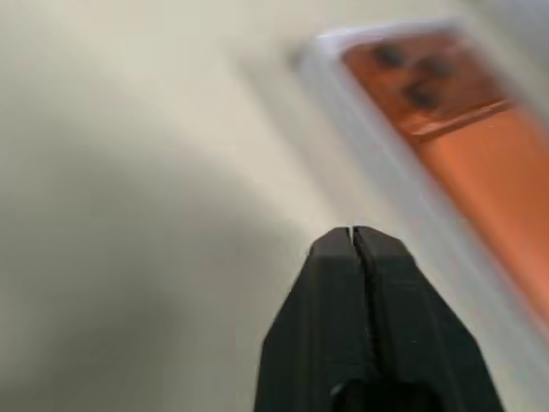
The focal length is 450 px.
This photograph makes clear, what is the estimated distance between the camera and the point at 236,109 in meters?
0.15

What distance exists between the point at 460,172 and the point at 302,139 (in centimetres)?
5.5

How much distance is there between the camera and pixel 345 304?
0.215 ft

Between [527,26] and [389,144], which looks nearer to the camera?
[389,144]

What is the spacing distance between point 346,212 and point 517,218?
0.188ft

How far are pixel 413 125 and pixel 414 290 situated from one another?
0.10m

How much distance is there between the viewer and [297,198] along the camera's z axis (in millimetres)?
143

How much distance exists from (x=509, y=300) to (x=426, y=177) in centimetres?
4.6

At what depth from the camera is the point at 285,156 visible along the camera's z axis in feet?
0.49

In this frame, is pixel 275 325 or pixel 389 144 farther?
pixel 389 144

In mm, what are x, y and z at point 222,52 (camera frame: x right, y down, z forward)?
(-19, -57, 167)

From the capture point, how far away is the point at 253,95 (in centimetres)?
16.1

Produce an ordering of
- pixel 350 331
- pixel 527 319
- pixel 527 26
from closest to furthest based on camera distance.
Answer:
pixel 350 331
pixel 527 319
pixel 527 26

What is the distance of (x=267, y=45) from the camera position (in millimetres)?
177

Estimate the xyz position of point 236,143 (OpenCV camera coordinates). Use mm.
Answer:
(-12, -20, 146)

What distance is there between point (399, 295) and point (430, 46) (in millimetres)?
150

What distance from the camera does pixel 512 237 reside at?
0.453 ft

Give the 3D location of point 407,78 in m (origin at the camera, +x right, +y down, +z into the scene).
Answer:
(0.050, -0.048, 0.165)

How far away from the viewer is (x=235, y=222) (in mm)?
130

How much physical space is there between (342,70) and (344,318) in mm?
118

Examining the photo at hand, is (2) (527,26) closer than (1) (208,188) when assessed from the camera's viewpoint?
No

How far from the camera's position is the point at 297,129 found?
159mm

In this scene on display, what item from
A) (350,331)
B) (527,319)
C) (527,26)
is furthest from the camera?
(527,26)
